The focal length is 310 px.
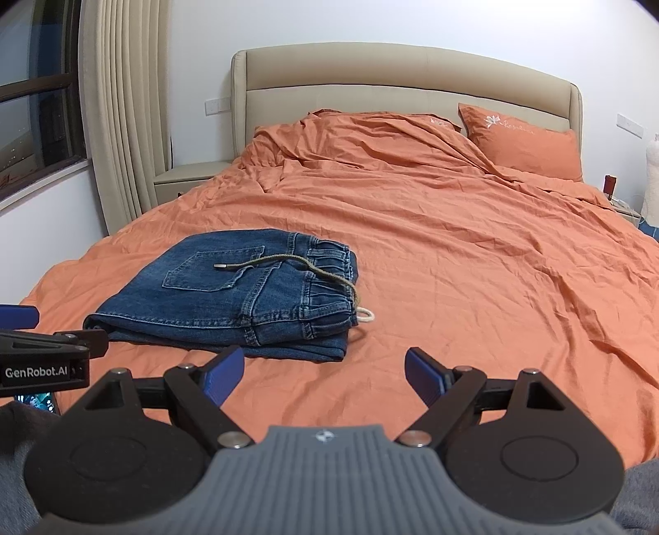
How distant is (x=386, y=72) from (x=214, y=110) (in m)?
0.996

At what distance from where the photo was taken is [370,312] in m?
0.367

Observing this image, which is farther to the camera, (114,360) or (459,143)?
(459,143)

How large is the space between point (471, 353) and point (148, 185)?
1.614 meters

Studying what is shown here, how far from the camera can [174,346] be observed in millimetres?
324

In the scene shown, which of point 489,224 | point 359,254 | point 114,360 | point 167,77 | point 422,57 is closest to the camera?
point 114,360

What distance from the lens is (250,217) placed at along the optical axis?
24.82 inches

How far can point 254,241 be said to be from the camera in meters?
0.492

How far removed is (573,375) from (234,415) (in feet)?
1.282

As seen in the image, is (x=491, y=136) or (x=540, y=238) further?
(x=491, y=136)

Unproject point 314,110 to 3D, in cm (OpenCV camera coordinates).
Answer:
(-7.2, -81.5, 133.9)

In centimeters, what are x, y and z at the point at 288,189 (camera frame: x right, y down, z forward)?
(-11.7, -24.9, 83.3)

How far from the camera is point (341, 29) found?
3.979ft

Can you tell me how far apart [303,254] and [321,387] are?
214mm

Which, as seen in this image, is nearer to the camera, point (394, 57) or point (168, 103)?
point (394, 57)

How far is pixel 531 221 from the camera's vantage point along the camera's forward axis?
0.680 m

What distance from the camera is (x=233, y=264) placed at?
17.03 inches

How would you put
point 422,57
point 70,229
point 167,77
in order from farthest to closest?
point 167,77, point 422,57, point 70,229

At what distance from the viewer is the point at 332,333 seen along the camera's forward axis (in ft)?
1.109

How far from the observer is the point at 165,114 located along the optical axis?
4.737 ft

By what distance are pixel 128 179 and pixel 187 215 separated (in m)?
0.908

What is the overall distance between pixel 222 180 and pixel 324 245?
67.7cm

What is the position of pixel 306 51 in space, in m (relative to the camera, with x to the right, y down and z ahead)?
(-0.119, -1.150, 1.249)
